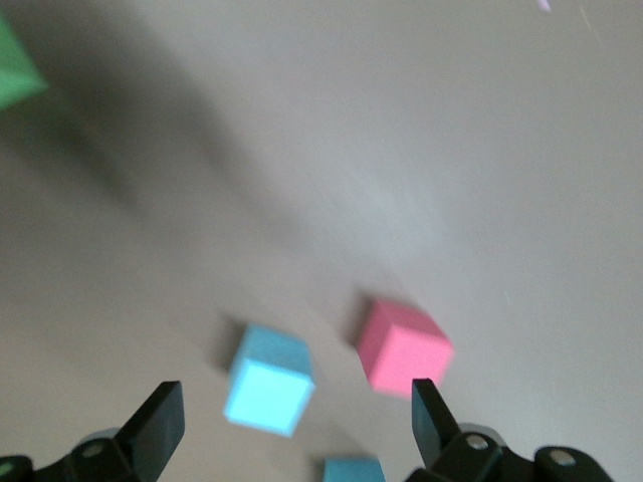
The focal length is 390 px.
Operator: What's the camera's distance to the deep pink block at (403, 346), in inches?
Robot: 13.2 inches
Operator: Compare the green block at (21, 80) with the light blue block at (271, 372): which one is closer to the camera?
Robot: The green block
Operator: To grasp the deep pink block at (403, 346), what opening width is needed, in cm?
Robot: 8.5 centimetres
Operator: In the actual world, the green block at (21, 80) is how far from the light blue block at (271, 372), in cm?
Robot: 26.8 centimetres
